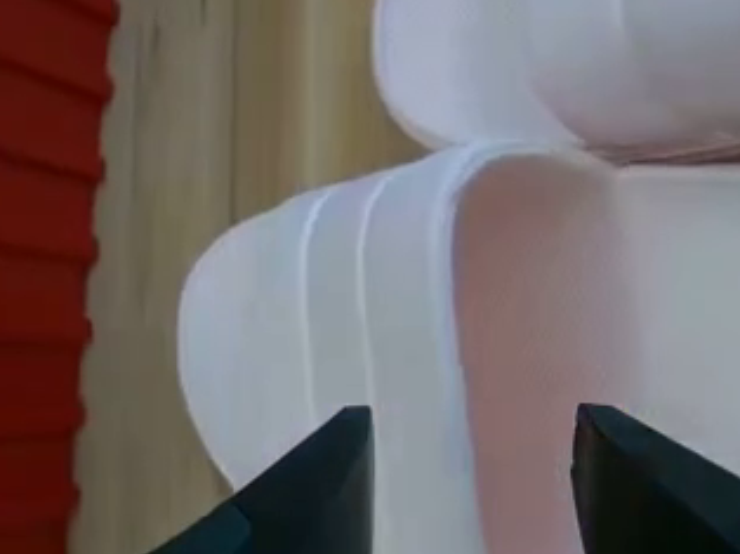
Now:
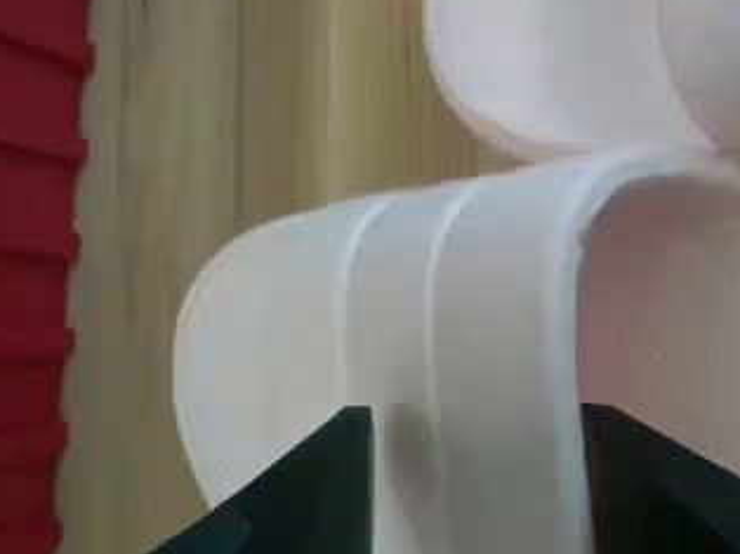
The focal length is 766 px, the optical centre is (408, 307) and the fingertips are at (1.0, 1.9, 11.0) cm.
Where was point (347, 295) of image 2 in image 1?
[306, 279]
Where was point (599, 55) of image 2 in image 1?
[495, 69]
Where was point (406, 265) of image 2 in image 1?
[344, 248]
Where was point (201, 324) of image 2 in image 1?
[198, 310]
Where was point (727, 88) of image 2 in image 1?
[565, 90]
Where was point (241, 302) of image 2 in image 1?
[230, 290]
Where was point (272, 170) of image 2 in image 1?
[259, 181]
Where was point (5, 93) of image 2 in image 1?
[37, 119]
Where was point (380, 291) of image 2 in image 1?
[329, 274]
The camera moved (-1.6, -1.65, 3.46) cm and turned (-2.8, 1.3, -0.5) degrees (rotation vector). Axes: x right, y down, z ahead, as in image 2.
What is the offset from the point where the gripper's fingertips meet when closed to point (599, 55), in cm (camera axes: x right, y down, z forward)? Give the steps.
Same point in image 1: (495, 69)
Lens distortion: small
Without the rotation = (495, 69) rotated by (2.8, -1.3, 0.5) degrees = (481, 29)
Shift in x = 481 − 599 = -118 px
Pixels from centre = 481 − 408 = 73 px
Depth = (focal length × move right − pixels from centre × move ahead) / shift = (766 × (-1.6) − 73 × 3.46) / (-118) = (-1225.6 − 252.58) / (-118) = -1478.18 / (-118) = 12.5 cm
Right of the camera = (x − centre x) × depth / focal length = (599 − 408) × 12.5 / 766 = 3.1 cm
Down from the camera = (y − centre y) × depth / focal length = (55 − 307) × 12.5 / 766 = -4.1 cm
Offset = (right, down, depth) − fingertips = (3.1, -4.1, 12.5) − (1.0, 1.9, 11.0) = (2.1, -6.0, 1.5) cm
Between the fingers? no
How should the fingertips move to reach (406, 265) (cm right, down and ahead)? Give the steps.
Same point in image 1: (344, 248)
Lens distortion: small
Without the rotation = (344, 248) rotated by (2.8, -1.3, 0.5) degrees = (327, 209)
Shift in x = 327 − 406 = -79 px
Pixels from centre = 327 − 408 = -81 px
Depth = (focal length × move right − pixels from centre × move ahead) / shift = (766 × (-1.6) − (-81) × 3.46) / (-79) = (-1225.6 − (-280.26)) / (-79) = -945.34 / (-79) = 12.0 cm
Right of the camera = (x − centre x) × depth / focal length = (406 − 408) × 12.0 / 766 = 0.0 cm
Down from the camera = (y − centre y) × depth / focal length = (265 − 307) × 12.0 / 766 = -0.7 cm
Offset = (right, down, depth) − fingertips = (0.0, -0.7, 12.0) − (1.0, 1.9, 11.0) = (-1.0, -2.6, 1.0) cm
Between the fingers? no
